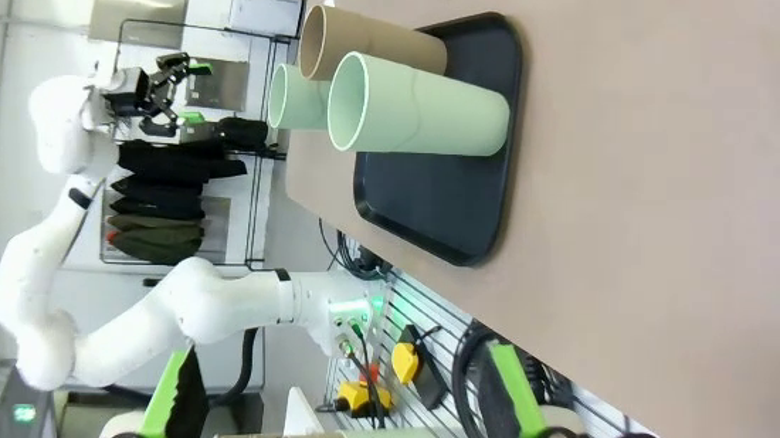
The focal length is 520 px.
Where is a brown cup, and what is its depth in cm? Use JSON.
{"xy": [333, 33], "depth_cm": 50.7}
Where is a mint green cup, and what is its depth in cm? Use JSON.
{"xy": [387, 107], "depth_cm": 40.9}
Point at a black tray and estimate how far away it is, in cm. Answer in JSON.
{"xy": [434, 200], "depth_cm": 59.5}
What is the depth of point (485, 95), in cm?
46.4
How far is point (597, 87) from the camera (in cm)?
37.1
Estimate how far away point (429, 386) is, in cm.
80.8
